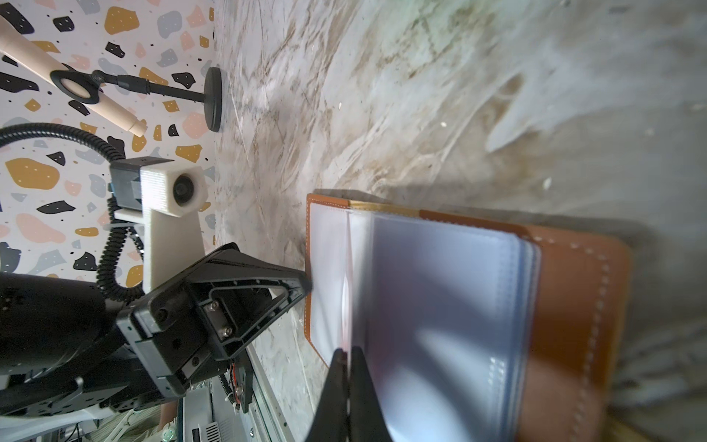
Prompt: Find which of the point at (513, 402) and the point at (258, 76) lies farther from the camera.
A. the point at (513, 402) B. the point at (258, 76)
Response: B. the point at (258, 76)

Prompt: What depth does the camera see the point at (199, 283) at?
A. 298 mm B. 906 mm C. 171 mm D. 519 mm
Response: C. 171 mm

Prompt: Say which is nearer to the lens: the point at (352, 403) or the point at (160, 318).
A. the point at (352, 403) B. the point at (160, 318)
Response: A. the point at (352, 403)

Prompt: Who's farther from the camera here, the point at (201, 423) or the point at (319, 281)?
A. the point at (201, 423) B. the point at (319, 281)
Response: A. the point at (201, 423)

Prompt: How distant is the point at (319, 281) from the point at (199, 283)?
A. 55 mm B. 83 mm
Response: B. 83 mm

Prompt: How far from the point at (352, 403) is the point at (201, 423)?
A. 831 mm B. 557 mm
Response: A. 831 mm

